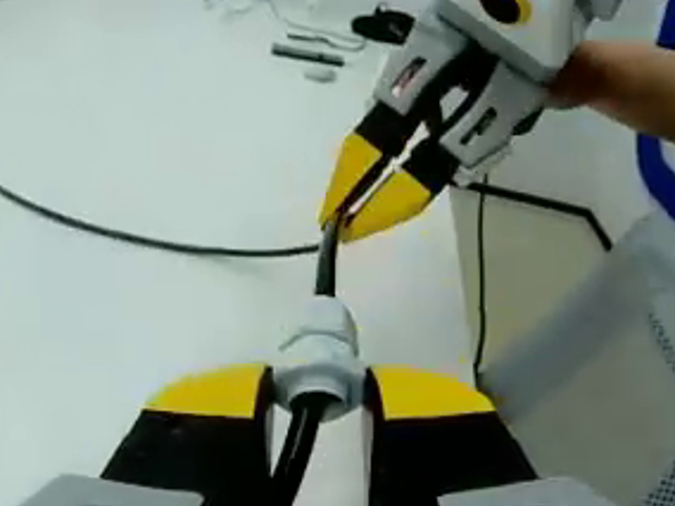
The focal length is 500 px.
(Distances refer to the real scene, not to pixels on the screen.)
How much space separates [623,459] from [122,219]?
41.0 cm

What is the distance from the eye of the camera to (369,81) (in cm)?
98.4

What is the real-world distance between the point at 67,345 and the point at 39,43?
0.780m

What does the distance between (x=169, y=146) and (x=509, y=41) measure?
427 mm

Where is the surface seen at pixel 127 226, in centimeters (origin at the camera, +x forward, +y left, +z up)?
(40.1, 17.7, 1.7)

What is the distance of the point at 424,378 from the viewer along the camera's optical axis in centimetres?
10.8

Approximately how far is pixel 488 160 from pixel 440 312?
0.593ft

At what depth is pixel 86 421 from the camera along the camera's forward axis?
24.4cm

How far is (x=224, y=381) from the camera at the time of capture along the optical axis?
10.7 cm

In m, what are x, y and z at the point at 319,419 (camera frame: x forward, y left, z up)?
(0.116, 0.004, -0.040)

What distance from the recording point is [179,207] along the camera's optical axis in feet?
1.458

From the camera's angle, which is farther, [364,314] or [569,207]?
[569,207]

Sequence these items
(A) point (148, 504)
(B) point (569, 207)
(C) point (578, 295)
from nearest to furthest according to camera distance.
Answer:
(A) point (148, 504), (C) point (578, 295), (B) point (569, 207)

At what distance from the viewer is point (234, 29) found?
3.927ft

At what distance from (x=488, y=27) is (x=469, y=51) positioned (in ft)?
0.083

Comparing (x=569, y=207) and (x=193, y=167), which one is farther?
(x=569, y=207)

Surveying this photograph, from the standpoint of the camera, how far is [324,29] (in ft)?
4.609

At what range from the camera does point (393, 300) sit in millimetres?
403

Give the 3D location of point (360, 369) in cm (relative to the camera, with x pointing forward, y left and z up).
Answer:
(12.1, -0.6, -2.9)

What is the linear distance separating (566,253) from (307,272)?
83.73 inches

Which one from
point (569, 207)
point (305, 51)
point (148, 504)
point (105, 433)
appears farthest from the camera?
point (569, 207)

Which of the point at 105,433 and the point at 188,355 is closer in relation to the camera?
the point at 105,433

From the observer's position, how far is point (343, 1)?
6.920 feet
